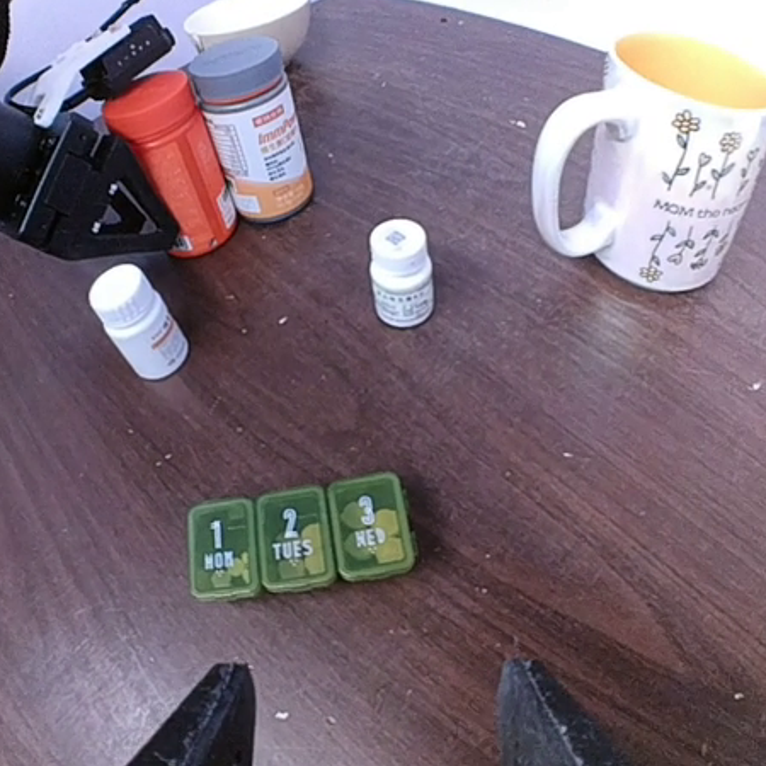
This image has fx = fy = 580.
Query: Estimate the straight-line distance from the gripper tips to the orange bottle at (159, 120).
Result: 0.279 m.
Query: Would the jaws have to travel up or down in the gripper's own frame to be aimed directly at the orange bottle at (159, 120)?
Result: Up.
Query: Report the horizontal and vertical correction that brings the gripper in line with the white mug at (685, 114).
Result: 0.129 m right and 0.110 m up.
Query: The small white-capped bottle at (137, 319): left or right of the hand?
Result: Left.
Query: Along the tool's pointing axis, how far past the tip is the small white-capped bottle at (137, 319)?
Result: 0.187 m.
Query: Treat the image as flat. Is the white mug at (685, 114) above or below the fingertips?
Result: Above.
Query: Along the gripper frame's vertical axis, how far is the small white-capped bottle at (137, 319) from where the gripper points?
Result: 0.011 m up.
